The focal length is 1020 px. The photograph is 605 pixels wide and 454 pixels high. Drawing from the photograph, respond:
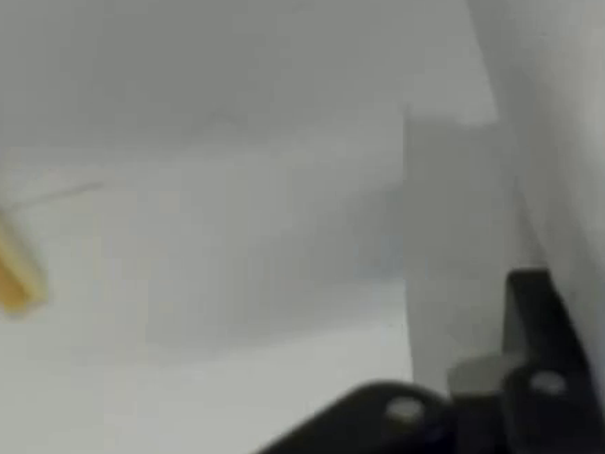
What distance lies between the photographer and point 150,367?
0.215 m

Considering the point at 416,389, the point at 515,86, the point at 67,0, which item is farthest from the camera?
the point at 67,0

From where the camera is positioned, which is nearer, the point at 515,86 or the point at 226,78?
the point at 515,86

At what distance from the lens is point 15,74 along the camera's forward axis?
0.205 metres

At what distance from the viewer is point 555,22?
14.0cm

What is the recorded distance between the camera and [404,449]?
0.369 feet

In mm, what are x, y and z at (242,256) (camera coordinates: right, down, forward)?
(-12, 6, 216)

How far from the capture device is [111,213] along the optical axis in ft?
0.693

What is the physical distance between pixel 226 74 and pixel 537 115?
88mm

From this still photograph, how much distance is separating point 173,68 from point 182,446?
7.9 centimetres

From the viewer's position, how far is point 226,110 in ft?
0.701

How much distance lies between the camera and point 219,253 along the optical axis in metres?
0.215

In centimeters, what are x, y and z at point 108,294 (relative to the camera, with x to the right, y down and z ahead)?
(-3.9, 1.4, 21.2)

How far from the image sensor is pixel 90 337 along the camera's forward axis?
212mm

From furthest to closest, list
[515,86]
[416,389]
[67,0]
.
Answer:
1. [67,0]
2. [515,86]
3. [416,389]

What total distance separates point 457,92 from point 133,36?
7.0 centimetres

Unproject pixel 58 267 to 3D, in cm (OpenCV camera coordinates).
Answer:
(-4.9, 0.8, 21.1)

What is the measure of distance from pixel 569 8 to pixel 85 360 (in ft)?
0.406

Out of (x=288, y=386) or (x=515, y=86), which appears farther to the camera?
(x=288, y=386)

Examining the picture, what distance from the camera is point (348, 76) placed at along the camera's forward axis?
218mm

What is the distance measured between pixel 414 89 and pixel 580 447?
0.129 meters

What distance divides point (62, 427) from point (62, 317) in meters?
0.023
